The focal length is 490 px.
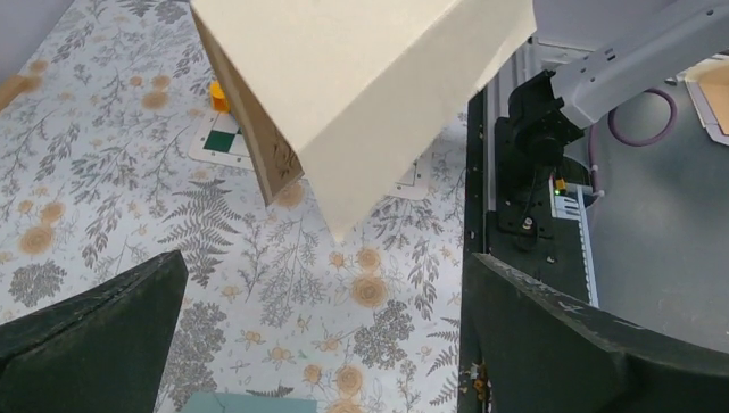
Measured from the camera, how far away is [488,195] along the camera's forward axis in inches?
26.45

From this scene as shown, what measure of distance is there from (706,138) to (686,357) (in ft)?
2.788

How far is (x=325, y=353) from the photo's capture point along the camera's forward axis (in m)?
0.534

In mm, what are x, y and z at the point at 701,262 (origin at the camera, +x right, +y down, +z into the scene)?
(423, 70, 644)

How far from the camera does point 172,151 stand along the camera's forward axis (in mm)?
665

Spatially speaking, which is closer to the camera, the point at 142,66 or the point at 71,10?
the point at 142,66

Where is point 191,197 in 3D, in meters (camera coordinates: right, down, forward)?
(-0.227, -0.012, 0.627)

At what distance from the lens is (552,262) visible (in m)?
0.620

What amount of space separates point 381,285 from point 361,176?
0.374 metres

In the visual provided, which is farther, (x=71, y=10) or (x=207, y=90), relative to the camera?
(x=71, y=10)

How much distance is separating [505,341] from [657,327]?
56.9 centimetres

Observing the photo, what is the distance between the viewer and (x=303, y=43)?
18.9cm

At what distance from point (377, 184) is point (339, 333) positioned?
1.118ft

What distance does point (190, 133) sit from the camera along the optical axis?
0.685 metres

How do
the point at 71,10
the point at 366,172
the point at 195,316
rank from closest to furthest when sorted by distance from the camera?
the point at 366,172 → the point at 195,316 → the point at 71,10

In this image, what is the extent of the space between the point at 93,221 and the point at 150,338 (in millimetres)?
555

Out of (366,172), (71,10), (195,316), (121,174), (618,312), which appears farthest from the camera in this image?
(71,10)

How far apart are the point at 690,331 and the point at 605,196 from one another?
195 millimetres

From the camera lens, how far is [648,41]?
0.495 metres

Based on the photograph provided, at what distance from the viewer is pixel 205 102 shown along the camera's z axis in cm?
72.1

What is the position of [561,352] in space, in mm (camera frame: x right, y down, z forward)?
(36, 27, 92)

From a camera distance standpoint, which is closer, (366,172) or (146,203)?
(366,172)

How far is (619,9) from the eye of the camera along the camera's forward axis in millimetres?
817
